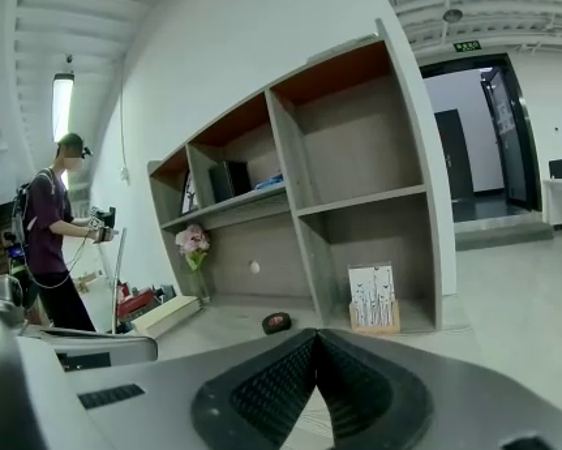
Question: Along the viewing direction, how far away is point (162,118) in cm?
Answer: Approximately 93.2 cm.

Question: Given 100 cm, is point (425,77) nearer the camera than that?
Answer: Nope.

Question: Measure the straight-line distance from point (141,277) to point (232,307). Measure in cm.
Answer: Approximately 169.8 cm.

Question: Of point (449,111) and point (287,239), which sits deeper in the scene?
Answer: Point (449,111).

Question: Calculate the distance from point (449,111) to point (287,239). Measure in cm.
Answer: Approximately 377.9 cm.

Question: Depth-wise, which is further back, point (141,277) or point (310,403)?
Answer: Point (141,277).

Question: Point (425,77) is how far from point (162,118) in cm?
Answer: Approximately 357.0 cm.

